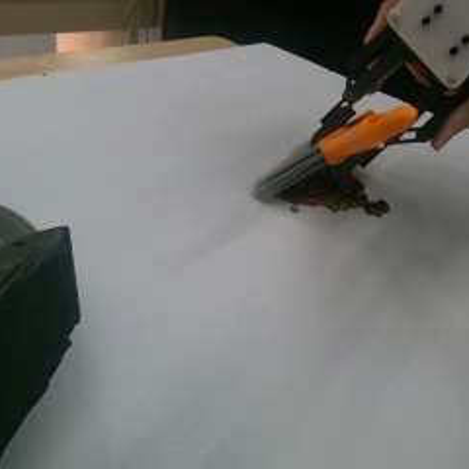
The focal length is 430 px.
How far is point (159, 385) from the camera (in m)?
0.188
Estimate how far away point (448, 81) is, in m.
0.220
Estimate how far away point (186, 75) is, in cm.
51.3
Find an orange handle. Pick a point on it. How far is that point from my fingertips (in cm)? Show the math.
Where the fingertips would meet: at (276, 242), depth ≈ 11.2 cm
Orange handle: at (374, 127), depth ≈ 27.3 cm
Forward = object depth - fingertip depth = 27.3 - 11.2 = 16.1 cm
Right of the fingertips ≈ 7.8 cm
Down from the fingertips ≈ -7.1 cm
Straight-line distance = sqrt(forward^2 + right^2 + down^2) = sqrt(16.1^2 + 7.8^2 + (-7.1)^2) = 19.2 cm
